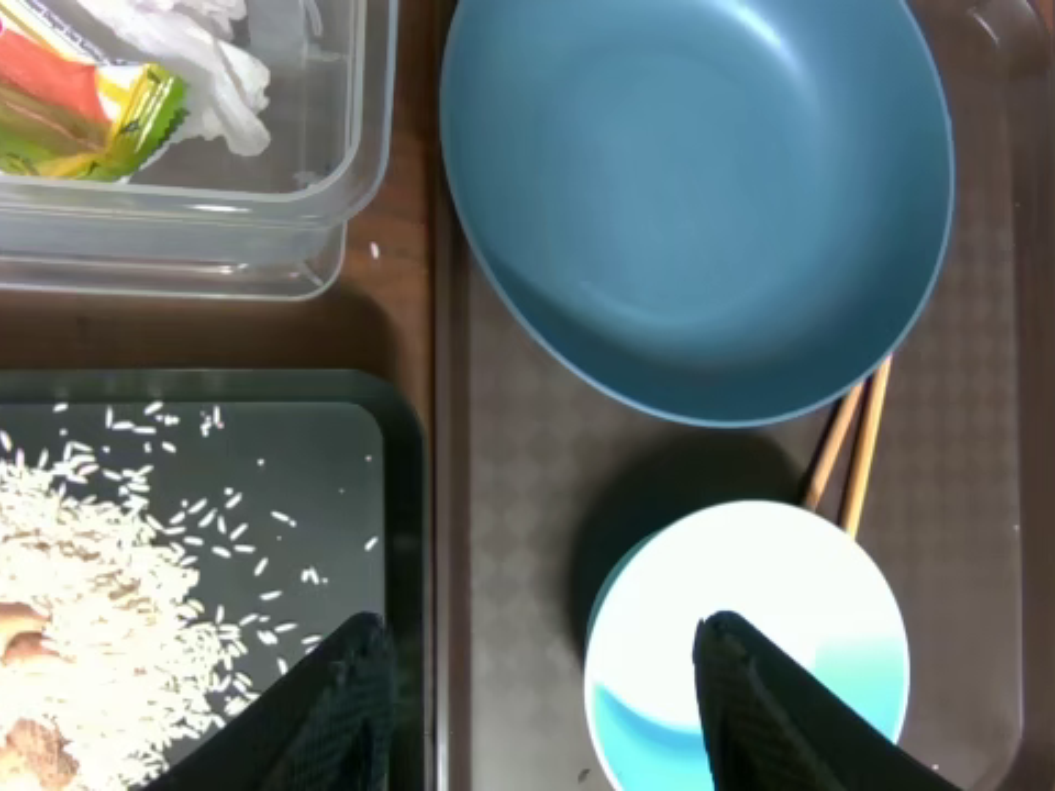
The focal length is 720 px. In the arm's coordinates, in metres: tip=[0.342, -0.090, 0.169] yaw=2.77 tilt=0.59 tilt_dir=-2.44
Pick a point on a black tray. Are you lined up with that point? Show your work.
Black tray: pixel (398, 475)
Spot straight below the gripper: (393, 512)
Error right in the image ≈ 0.001 m
Error up in the image ≈ 0.013 m
Image right, in the arm's axes = (cos(yaw), sin(yaw)) = (cos(2.77), sin(2.77)) = (-0.932, 0.363)
Image up, in the arm's axes = (-sin(yaw), cos(yaw)) = (-0.363, -0.932)
Move = error right × image right + error up × image up = 0.001 × (-0.932, 0.363) + 0.013 × (-0.363, -0.932) = (-0.006, -0.012) m
Target = tip + move = (0.342, -0.090) + (-0.006, -0.012) = (0.336, -0.102) m
Length of the move = √((-0.006)² + (-0.012)²) = 0.013 m
Lined up (within 0.02 m)? 0.013 < 0.02, so yes
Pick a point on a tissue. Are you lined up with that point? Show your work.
Tissue: pixel (192, 45)
Spot straight below the gripper: (393, 512)
Error right in the image ≈ -0.064 m
Error up in the image ≈ 0.137 m
Image right, in the arm's axes = (cos(yaw), sin(yaw)) = (cos(2.77), sin(2.77)) = (-0.932, 0.363)
Image up, in the arm's axes = (-sin(yaw), cos(yaw)) = (-0.363, -0.932)
Move = error right × image right + error up × image up = -0.064 × (-0.932, 0.363) + 0.137 × (-0.363, -0.932) = (0.010, -0.151) m
Target = tip + move = (0.342, -0.090) + (0.010, -0.151) = (0.352, -0.241) m
Length of the move = √(0.010² + (-0.151)²) = 0.151 m
Lined up (within 0.02 m)? 0.151 ≥ 0.02, so no
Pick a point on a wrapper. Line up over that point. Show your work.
Wrapper: pixel (29, 88)
Spot straight below the gripper: (393, 512)
Error right in the image ≈ -0.099 m
Error up in the image ≈ 0.115 m
Image right, in the arm's axes = (cos(yaw), sin(yaw)) = (cos(2.77), sin(2.77)) = (-0.932, 0.363)
Image up, in the arm's axes = (-sin(yaw), cos(yaw)) = (-0.363, -0.932)
Move = error right × image right + error up × image up = -0.099 × (-0.932, 0.363) + 0.115 × (-0.363, -0.932) = (0.051, -0.143) m
Target = tip + move = (0.342, -0.090) + (0.051, -0.143) = (0.393, -0.233) m
Length of the move = √(0.051² + (-0.143)²) = 0.152 m
Lined up already (within 0.02 m)? 0.152 ≥ 0.02, so no
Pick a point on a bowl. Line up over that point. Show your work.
Bowl: pixel (754, 565)
Spot straight below the gripper: (393, 512)
Error right in the image ≈ 0.141 m
Error up in the image ≈ -0.024 m
Image right, in the arm's axes = (cos(yaw), sin(yaw)) = (cos(2.77), sin(2.77)) = (-0.932, 0.363)
Image up, in the arm's axes = (-sin(yaw), cos(yaw)) = (-0.363, -0.932)
Move = error right × image right + error up × image up = 0.141 × (-0.932, 0.363) + (-0.024) × (-0.363, -0.932) = (-0.123, 0.074) m
Target = tip + move = (0.342, -0.090) + (-0.123, 0.074) = (0.219, -0.016) m
Length of the move = √((-0.123)² + 0.074²) = 0.144 m
Lined up already (within 0.02 m)? 0.144 ≥ 0.02, so no
